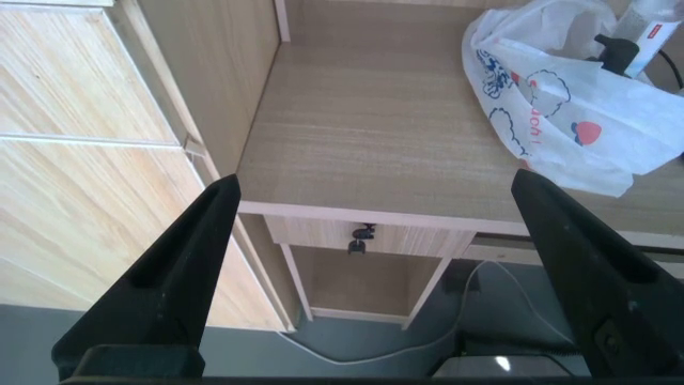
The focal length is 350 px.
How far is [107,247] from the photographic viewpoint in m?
0.535

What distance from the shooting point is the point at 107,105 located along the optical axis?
285mm

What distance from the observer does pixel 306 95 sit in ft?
1.692

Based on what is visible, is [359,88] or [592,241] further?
[359,88]

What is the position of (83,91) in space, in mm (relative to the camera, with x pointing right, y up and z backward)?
(-197, 85, -275)

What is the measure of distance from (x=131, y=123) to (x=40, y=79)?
0.214ft

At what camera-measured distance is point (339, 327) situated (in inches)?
39.28

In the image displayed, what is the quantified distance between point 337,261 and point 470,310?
411mm

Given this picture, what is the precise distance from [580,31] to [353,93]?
350 mm

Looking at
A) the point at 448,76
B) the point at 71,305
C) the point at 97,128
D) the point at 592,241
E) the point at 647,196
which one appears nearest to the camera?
the point at 592,241

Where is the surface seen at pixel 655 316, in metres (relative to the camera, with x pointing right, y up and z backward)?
(0.063, -0.023, -0.071)

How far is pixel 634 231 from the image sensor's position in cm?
39.4

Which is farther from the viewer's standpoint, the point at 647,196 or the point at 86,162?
the point at 647,196

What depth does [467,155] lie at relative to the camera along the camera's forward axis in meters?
0.454

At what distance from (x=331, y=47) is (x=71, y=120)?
397 mm

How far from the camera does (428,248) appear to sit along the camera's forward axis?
505 millimetres

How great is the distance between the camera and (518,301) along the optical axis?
3.386ft

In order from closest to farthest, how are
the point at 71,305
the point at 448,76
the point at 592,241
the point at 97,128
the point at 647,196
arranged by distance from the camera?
the point at 592,241 < the point at 97,128 < the point at 647,196 < the point at 448,76 < the point at 71,305

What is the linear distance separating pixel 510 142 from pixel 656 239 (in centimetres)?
19.0

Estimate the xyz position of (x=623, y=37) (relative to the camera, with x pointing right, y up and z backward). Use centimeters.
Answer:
(33.1, 19.0, -40.9)

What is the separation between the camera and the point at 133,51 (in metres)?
0.246

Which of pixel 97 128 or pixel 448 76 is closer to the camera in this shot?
pixel 97 128

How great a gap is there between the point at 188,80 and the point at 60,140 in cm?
13.8
